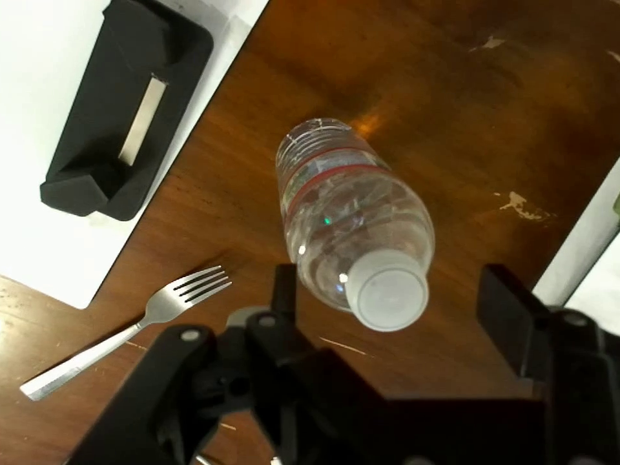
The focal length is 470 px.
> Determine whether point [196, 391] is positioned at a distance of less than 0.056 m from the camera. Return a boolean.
False
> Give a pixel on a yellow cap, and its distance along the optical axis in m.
Not in the image
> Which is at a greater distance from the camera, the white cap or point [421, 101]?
Point [421, 101]
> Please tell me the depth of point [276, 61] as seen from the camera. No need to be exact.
0.31 m
